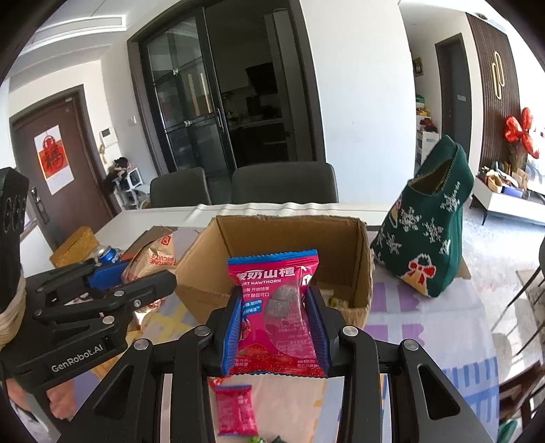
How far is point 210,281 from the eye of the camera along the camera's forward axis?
1.074 ft

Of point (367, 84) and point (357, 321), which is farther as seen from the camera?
point (367, 84)

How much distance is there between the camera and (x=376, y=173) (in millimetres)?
1226

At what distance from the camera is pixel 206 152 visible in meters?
1.65

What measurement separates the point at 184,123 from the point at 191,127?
3.63 inches

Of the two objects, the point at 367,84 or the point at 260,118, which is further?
the point at 260,118

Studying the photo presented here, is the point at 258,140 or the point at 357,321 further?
the point at 258,140

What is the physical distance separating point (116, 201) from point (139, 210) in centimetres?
143.1

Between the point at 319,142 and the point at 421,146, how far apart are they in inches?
100.54

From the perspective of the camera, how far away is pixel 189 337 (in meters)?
0.07

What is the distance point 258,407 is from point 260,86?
12.395ft

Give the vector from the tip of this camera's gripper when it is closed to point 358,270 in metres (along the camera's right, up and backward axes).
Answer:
(0.119, -0.014, -0.155)

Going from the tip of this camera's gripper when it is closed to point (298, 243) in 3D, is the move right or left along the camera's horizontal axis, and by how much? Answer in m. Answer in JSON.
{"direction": "right", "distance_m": 0.035}

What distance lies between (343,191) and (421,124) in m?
2.73

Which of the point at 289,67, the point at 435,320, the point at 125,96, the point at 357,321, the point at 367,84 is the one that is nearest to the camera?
the point at 357,321

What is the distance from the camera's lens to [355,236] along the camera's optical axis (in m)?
0.29

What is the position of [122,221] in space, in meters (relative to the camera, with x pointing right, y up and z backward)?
(-0.774, 0.067, -0.859)

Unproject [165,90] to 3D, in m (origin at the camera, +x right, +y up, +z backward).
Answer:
(-0.982, 1.283, -1.352)

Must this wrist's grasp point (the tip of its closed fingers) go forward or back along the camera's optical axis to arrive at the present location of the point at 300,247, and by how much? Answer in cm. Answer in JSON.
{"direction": "forward", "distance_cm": 20.0}

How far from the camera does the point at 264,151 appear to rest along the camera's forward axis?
10.936ft

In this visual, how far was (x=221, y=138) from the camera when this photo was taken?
149.6 cm

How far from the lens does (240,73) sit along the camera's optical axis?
2710 millimetres

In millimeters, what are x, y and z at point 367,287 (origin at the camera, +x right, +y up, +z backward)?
(91, -52, -191)

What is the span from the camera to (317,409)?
203 millimetres

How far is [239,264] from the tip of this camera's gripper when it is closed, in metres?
0.03

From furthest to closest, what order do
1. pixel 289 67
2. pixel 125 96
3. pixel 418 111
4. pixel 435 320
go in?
pixel 418 111, pixel 125 96, pixel 289 67, pixel 435 320

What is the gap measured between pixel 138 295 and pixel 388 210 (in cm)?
62.9
